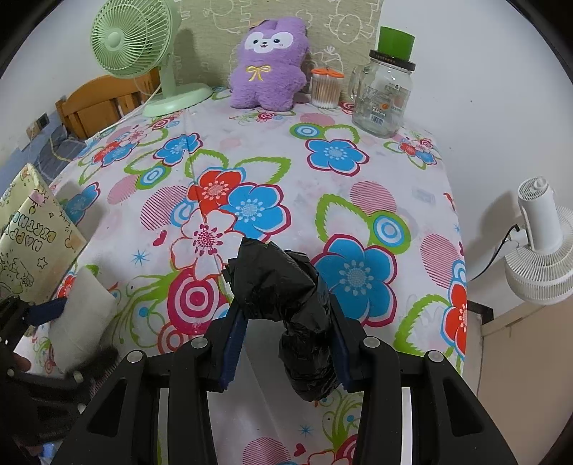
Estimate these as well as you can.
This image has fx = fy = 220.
how far away is the spot at column 303, row 351 from the camera in this shot
In cm, please. Number only.
9.5
how far away is the spot at column 169, row 228 from the camera in this shot
In cm, please. Number only.
19.1
how far away is the spot at column 258, row 301 from the camera in this shot
In cm, please. Number only.
10.2
how far away is the spot at column 160, row 363 from the camera in this shot
In cm, please. Number only.
6.7
how far away is the spot at column 410, row 378 from the camera in this shot
In cm, please. Number only.
6.1
how far away is the spot at column 178, row 170 from the camera in this shot
In cm, please. Number only.
24.0
How far is the spot at column 398, row 250 from me, looking through this camera? In cm, please. Number only.
18.6
